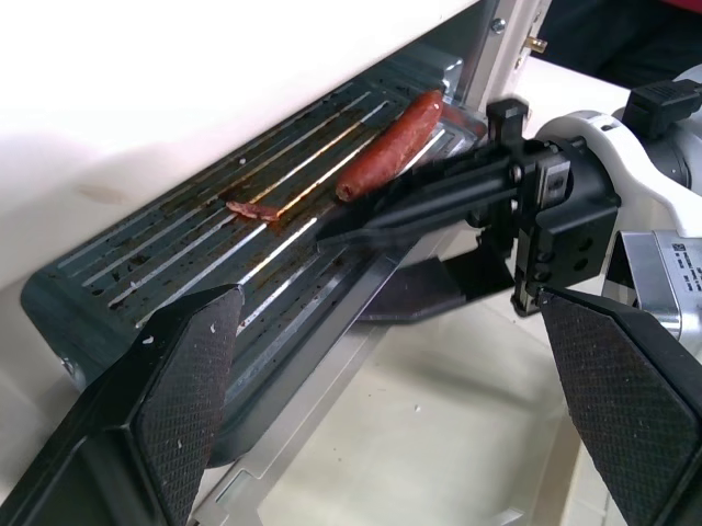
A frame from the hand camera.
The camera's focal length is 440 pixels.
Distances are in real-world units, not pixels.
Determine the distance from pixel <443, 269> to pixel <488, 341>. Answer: ~10 cm.
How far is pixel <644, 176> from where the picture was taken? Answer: ~14 cm.
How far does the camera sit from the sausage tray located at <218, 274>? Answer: ~17 cm.
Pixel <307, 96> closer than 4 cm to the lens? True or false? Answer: False.
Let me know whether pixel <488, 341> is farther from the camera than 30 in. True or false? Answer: False.
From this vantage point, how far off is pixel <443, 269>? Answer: ~20 cm.
